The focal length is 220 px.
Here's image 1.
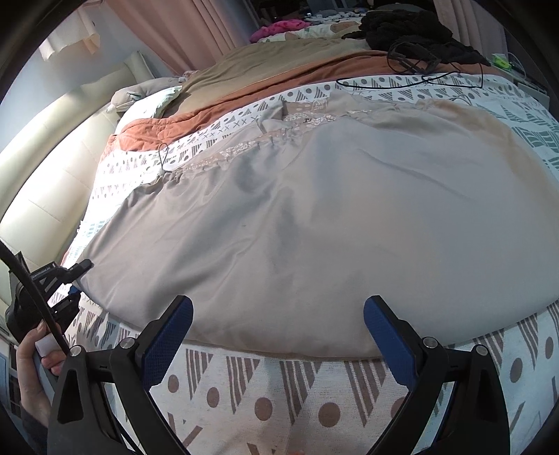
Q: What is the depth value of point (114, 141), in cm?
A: Around 70.8 centimetres
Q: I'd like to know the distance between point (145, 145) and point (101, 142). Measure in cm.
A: Around 43.0 centimetres
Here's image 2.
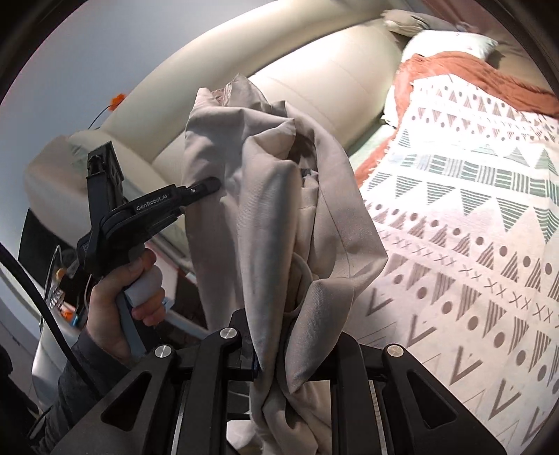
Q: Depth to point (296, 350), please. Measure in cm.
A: Around 7.7 centimetres
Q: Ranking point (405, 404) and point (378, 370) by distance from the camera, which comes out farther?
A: Point (378, 370)
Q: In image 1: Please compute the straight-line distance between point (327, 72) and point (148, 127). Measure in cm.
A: Around 66.7 centimetres
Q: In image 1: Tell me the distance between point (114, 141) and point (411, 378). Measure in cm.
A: Around 112.5 centimetres
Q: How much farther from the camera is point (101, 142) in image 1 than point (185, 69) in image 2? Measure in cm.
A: 27.3 centimetres
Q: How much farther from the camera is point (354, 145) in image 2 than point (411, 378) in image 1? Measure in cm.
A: 67.3 centimetres
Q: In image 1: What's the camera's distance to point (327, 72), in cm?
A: Around 47.7 centimetres
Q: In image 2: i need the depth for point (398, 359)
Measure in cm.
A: Around 6.4 centimetres
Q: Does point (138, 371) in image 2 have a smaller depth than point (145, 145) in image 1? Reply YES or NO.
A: YES
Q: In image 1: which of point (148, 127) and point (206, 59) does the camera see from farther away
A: Point (206, 59)
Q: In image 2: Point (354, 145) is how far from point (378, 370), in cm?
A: Around 80.9 centimetres
